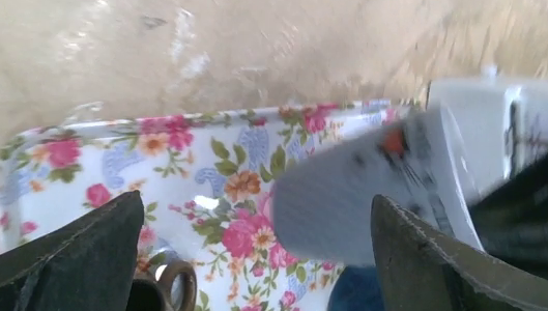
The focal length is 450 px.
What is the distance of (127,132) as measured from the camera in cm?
24.8

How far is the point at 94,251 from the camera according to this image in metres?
0.109

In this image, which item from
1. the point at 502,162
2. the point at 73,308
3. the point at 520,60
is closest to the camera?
the point at 73,308

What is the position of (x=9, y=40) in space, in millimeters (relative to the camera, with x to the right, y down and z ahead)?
(-133, -58, 221)

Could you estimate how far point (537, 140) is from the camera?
31.5 centimetres

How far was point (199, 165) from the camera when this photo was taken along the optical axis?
27.5 centimetres

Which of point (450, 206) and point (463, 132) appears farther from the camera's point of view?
point (463, 132)

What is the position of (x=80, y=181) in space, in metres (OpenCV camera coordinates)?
(-0.106, 0.014, 0.244)

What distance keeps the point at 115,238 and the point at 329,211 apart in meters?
0.103

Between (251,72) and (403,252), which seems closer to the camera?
(403,252)

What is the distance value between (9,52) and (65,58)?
0.026 meters

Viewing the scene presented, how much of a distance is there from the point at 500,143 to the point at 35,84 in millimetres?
306

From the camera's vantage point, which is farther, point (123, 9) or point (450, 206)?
point (123, 9)

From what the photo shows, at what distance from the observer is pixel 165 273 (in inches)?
10.27

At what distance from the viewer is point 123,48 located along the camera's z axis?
0.814ft

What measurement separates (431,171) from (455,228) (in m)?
0.023

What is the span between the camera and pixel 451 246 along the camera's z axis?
0.098 m

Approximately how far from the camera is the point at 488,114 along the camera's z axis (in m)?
0.326

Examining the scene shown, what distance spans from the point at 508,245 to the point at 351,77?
0.180 m

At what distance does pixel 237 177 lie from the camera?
0.289 m

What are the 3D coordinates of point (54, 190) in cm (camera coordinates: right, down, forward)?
(-11.7, 1.8, 23.9)

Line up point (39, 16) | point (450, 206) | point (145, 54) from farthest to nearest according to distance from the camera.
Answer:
point (145, 54) > point (39, 16) > point (450, 206)

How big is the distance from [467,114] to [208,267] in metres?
0.223
